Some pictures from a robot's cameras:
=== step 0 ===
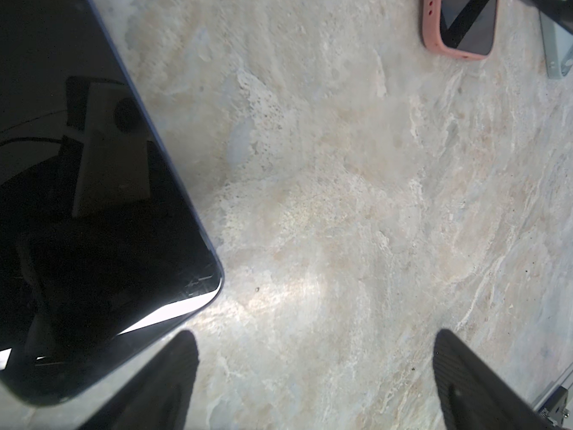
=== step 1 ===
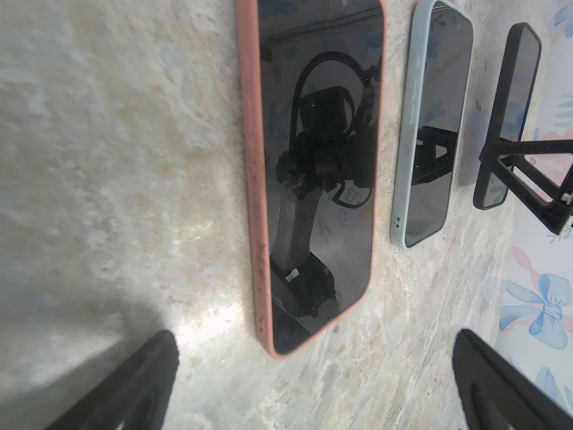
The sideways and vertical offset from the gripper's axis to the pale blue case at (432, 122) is 7.9 cm to the right and 3.6 cm up.
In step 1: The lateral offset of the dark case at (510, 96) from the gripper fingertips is 16.8 cm to the right.
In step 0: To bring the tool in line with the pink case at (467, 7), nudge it right.
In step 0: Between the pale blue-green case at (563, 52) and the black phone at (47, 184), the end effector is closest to the black phone.
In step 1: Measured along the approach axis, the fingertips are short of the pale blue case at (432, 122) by 12.2 cm.
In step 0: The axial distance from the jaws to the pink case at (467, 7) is 14.6 cm.
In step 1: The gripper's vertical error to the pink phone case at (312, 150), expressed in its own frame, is 4.6 cm up.
